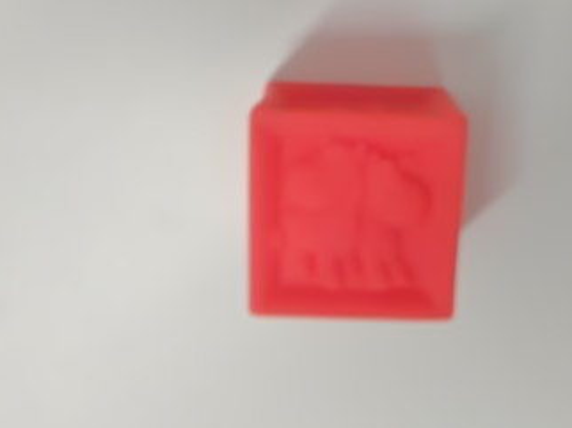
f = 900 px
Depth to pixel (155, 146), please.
About 27.6 cm.

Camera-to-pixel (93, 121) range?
Maybe 27.5 cm.

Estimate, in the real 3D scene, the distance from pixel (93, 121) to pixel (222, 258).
My estimate is 5.7 cm.

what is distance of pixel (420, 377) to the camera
About 29.0 cm.

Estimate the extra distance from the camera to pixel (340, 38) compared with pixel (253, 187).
Pixel (340, 38) is 3.8 cm farther back.

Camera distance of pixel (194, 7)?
Pixel (194, 7) sits about 26.4 cm away.

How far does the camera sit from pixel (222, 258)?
Around 28.4 cm.

